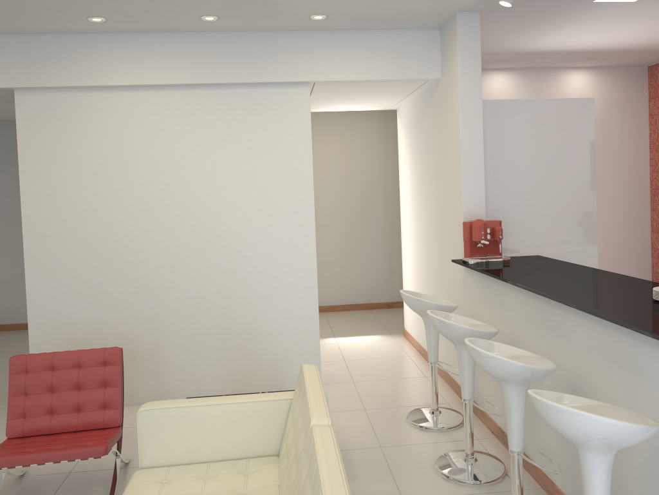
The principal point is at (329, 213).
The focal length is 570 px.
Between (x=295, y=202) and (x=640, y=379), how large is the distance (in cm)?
320

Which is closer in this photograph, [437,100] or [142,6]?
[142,6]

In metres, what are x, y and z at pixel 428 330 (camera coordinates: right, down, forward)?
(0.76, 0.89, 4.36)

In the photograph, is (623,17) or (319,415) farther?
(623,17)

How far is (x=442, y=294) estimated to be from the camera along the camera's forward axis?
17.4 ft

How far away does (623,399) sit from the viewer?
2.54 m

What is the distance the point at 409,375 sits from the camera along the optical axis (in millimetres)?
5504

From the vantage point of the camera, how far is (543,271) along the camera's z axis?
3.79 metres

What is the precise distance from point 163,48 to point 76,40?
0.71m

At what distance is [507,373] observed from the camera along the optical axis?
2.70 metres

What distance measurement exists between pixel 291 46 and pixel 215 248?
1.87 meters

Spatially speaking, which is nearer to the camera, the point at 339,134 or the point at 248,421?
the point at 248,421

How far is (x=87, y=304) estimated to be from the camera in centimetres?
491

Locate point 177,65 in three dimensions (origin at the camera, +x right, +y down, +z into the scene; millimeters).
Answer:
(-1290, -1255, 4827)

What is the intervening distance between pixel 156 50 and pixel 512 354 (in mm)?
3688

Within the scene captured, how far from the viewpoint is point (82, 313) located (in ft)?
16.1

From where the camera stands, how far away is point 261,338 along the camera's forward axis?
16.6 feet

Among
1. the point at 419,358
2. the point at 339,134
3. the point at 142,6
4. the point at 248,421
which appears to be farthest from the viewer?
the point at 339,134

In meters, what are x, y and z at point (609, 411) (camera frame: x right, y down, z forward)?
(1.10, 0.77, 2.23)

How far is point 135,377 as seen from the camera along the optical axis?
16.3 feet

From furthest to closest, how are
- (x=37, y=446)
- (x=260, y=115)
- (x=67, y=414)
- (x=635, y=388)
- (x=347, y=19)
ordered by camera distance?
(x=260, y=115) > (x=347, y=19) > (x=67, y=414) > (x=37, y=446) > (x=635, y=388)

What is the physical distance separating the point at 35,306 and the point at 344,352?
10.4ft

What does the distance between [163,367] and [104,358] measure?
4.18ft
